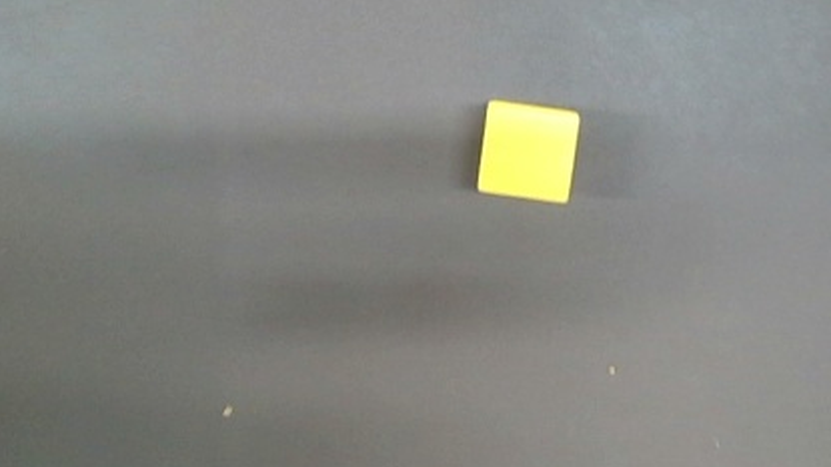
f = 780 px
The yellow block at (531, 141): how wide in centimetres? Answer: 4.9 cm
